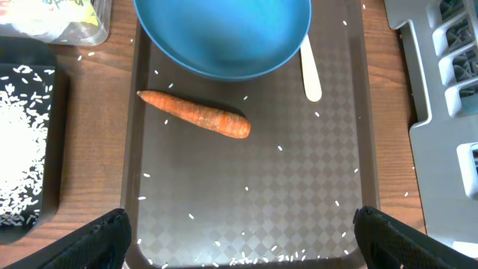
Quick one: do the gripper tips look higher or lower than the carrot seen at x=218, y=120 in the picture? lower
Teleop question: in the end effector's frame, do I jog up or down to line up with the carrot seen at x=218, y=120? down
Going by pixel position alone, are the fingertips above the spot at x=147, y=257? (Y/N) Y
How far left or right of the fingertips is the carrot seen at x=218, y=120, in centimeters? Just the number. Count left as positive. +2.4
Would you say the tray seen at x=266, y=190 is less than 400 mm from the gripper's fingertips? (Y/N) Y
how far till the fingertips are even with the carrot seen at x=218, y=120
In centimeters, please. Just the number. 17.6
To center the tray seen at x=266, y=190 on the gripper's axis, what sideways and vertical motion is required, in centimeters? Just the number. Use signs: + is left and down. (-3.1, +11.5)
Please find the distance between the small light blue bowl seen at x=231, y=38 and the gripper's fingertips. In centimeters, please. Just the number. 27.0
